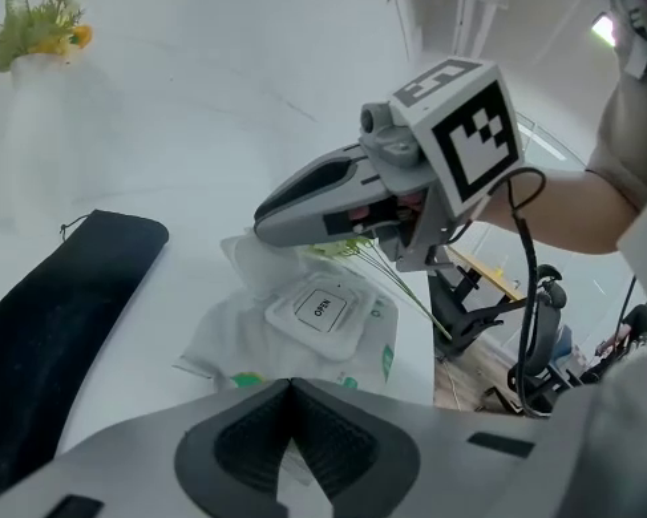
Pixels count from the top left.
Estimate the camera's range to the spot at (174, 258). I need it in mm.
Approximately 194 mm.
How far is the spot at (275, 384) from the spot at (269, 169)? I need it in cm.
Approximately 75.4 cm.
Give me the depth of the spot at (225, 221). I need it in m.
Approximately 0.327 m.
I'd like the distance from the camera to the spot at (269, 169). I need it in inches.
Approximately 27.7 in.
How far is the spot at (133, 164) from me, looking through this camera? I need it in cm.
Approximately 28.8 cm.
